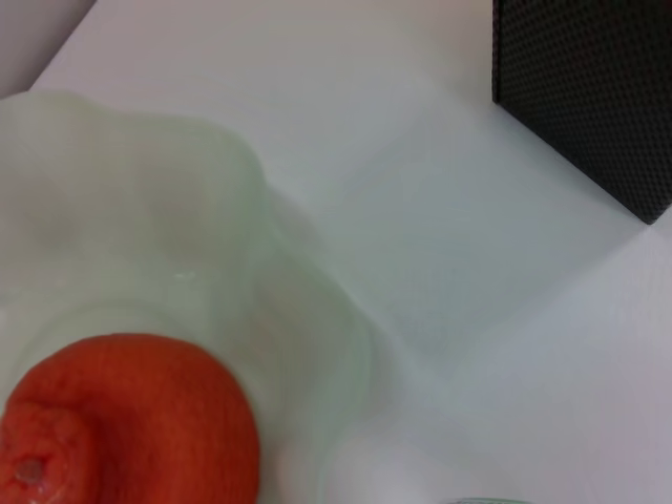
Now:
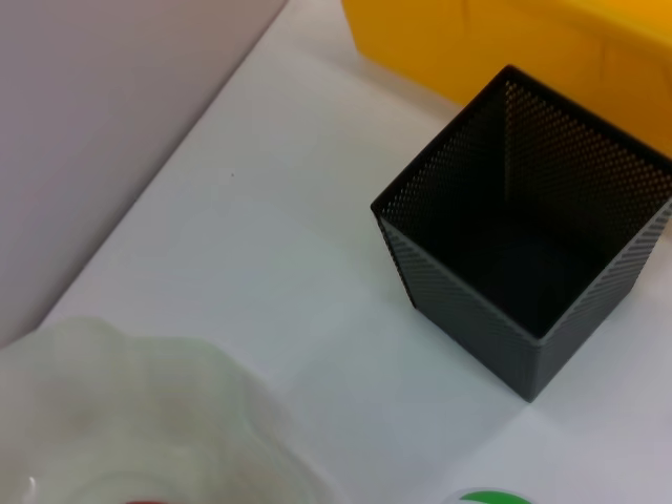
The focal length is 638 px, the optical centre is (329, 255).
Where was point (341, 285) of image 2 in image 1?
[397, 73]
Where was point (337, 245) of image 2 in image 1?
[393, 20]
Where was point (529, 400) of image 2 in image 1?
[649, 221]
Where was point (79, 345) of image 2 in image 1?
[48, 127]
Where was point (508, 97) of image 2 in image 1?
out of view
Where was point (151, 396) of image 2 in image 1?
[146, 200]
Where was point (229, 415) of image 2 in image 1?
[249, 222]
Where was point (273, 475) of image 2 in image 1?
[307, 298]
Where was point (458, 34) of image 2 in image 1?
out of view
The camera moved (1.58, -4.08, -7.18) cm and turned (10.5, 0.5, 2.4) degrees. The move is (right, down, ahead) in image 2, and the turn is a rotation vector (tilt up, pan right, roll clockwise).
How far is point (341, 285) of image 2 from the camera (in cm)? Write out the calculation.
Match in image 1: (397, 73)
Lens distortion: small
With the camera's turn undone = (397, 73) rotated by (-10.5, -0.5, -2.4) degrees = (384, 192)
Disparity in y = 192 − 285 = -93 px
Pixels from centre = 192 − 255 = -63 px
Depth = (focal length × move down − pixels from centre × move ahead) / disparity = (638 × (-4.08) − (-63) × (-7.18)) / (-93) = (-2603.04 − 452.34) / (-93) = -3055.38 / (-93) = 32.9 cm
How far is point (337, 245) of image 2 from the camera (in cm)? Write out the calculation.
Match in image 1: (393, 20)
Lens distortion: small
With the camera's turn undone = (393, 20) rotated by (-10.5, -0.5, -2.4) degrees = (377, 144)
Disparity in y = 144 − 245 = -101 px
Pixels from centre = 144 − 255 = -111 px
Depth = (focal length × move down − pixels from centre × move ahead) / disparity = (638 × (-4.08) − (-111) × (-7.18)) / (-101) = (-2603.04 − 796.98) / (-101) = -3400.02 / (-101) = 33.7 cm
